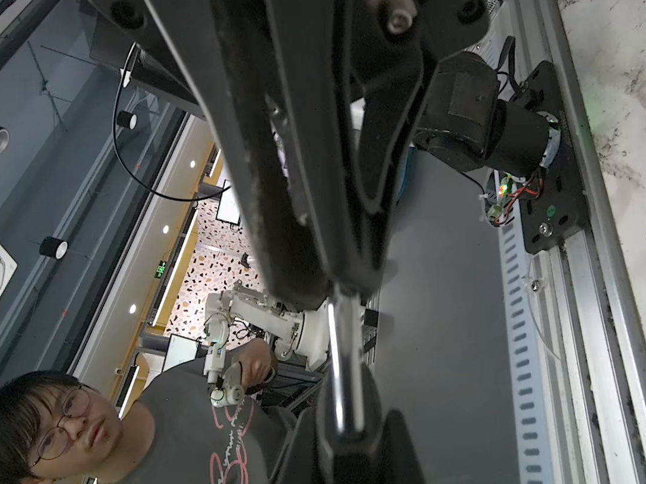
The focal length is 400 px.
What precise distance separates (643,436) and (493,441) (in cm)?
15.5

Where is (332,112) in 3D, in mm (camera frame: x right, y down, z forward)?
(2, -20, 64)

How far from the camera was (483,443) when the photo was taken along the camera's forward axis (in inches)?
15.25

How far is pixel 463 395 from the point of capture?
43.7 cm

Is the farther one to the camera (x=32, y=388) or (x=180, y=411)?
(x=180, y=411)

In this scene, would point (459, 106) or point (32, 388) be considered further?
point (32, 388)

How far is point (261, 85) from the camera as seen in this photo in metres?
0.070

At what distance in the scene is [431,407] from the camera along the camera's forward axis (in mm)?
500

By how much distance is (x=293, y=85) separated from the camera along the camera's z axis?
6.5cm

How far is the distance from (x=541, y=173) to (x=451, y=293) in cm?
20.1

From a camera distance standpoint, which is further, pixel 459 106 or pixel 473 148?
pixel 473 148

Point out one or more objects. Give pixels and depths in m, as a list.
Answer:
- slim silver bar [343, 358]: 0.073 m

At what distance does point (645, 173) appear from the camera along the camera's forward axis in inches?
10.53

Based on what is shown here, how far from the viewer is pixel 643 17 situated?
11.56 inches

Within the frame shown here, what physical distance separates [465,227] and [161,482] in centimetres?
83.4

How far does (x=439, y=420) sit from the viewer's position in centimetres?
47.8

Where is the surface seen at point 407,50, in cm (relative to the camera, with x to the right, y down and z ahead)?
(2.2, -4.7, 9.8)

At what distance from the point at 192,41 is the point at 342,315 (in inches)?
2.15
